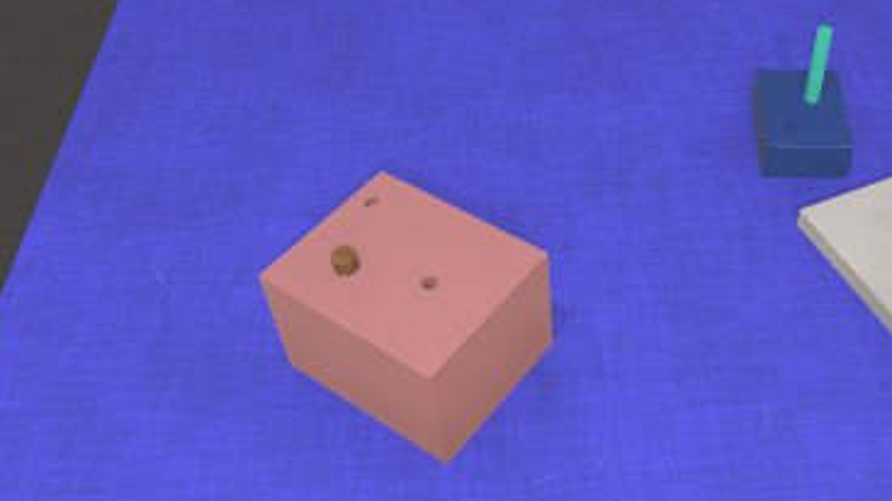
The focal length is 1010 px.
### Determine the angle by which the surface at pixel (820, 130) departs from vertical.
90°.

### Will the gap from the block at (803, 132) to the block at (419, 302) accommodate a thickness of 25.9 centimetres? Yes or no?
No.

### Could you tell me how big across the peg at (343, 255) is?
1.1 centimetres.

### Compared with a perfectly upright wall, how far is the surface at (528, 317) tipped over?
0°.

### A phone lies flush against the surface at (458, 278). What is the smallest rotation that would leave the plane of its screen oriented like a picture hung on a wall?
90°.

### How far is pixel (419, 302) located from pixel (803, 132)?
23.8 centimetres.

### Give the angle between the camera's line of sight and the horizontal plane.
46°.

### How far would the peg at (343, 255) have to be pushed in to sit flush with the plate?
0.7 centimetres.

